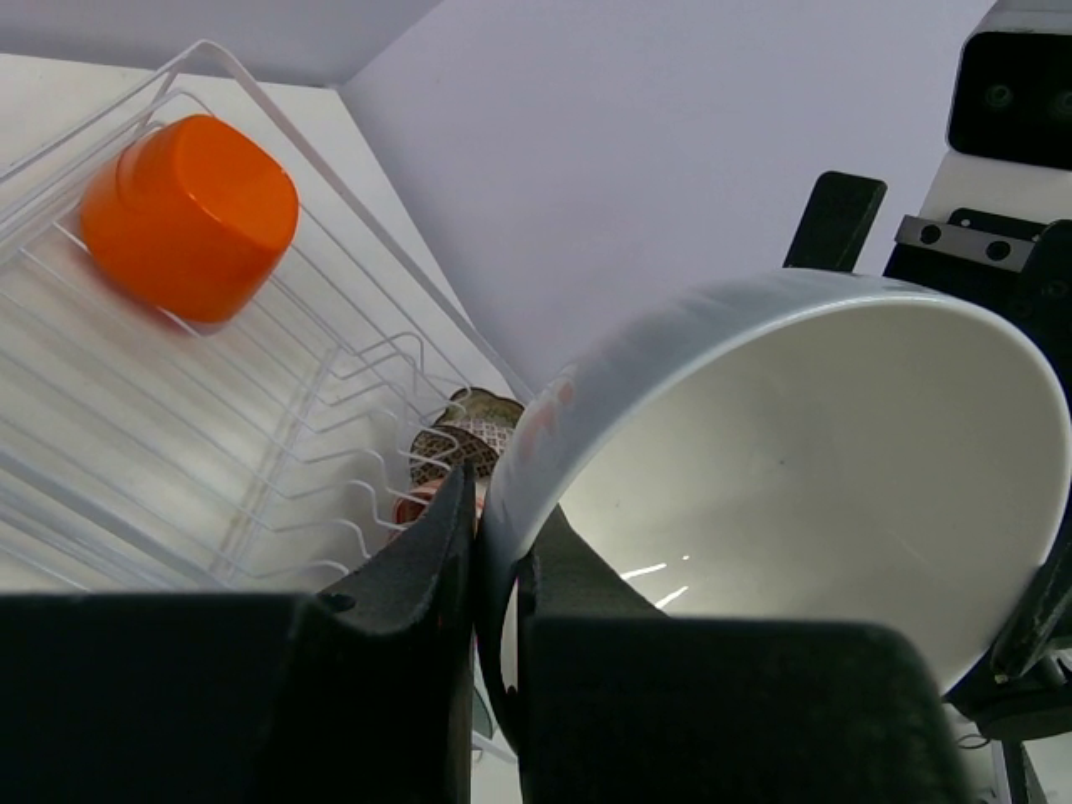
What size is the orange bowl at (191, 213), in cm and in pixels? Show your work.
Physical size ≈ 12.1 cm
Edge pixels: (127, 291), (250, 141)
Apparent size = sqrt((250 - 127)^2 + (291 - 141)^2) = 194 px
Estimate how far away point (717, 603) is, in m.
0.174
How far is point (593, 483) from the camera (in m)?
0.165
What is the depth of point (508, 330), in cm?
84.0
